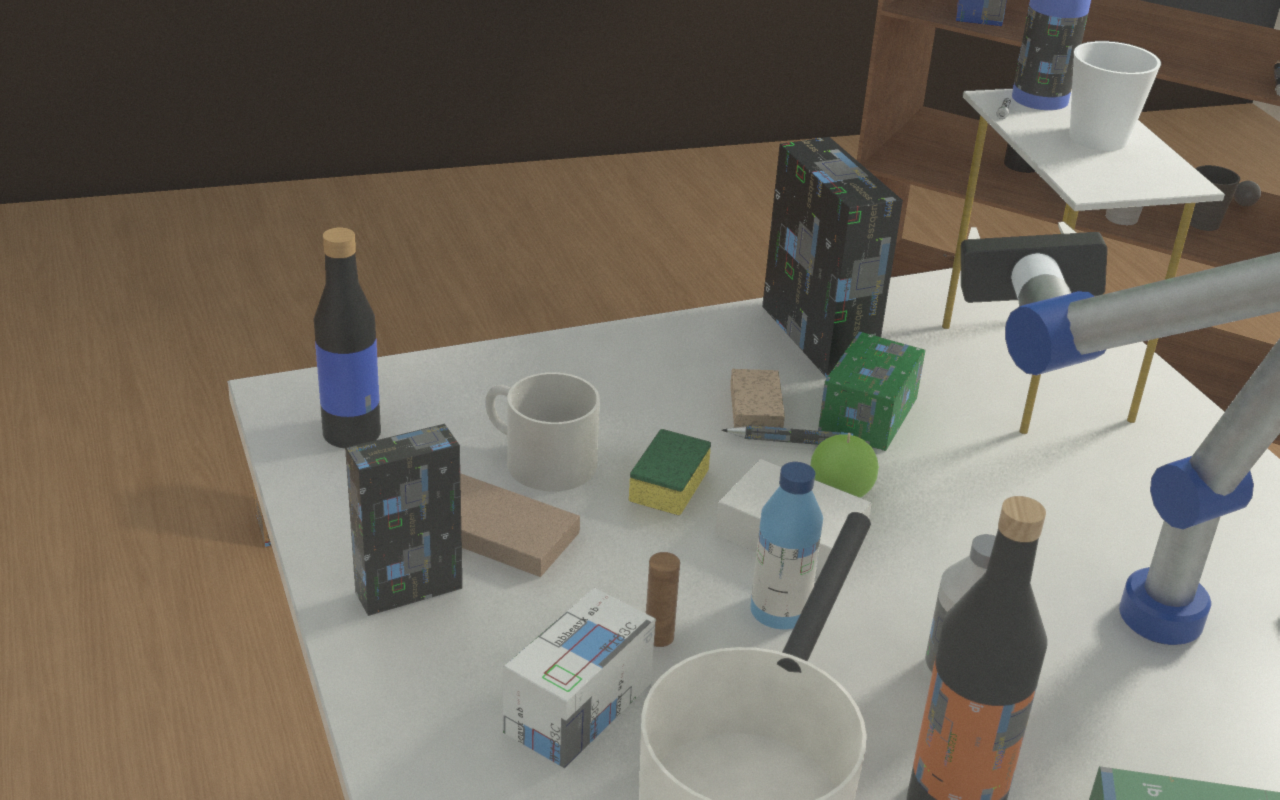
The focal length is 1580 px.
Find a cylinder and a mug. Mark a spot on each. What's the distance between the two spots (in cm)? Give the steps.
Cylinder: at (663, 595), depth ≈ 135.7 cm
Mug: at (549, 443), depth ≈ 153.7 cm
Gap across the image ≈ 16.6 cm
Depth gap = 153.7 − 135.7 = 18.0 cm
Straight-line distance = √(gap across the image² + depth gap²) = √(16.6² + 18.0²) = 24.5 cm
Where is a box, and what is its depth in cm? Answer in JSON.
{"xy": [872, 389], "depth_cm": 163.3}
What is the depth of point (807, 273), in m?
1.762
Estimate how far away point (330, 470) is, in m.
1.581
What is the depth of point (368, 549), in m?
1.365
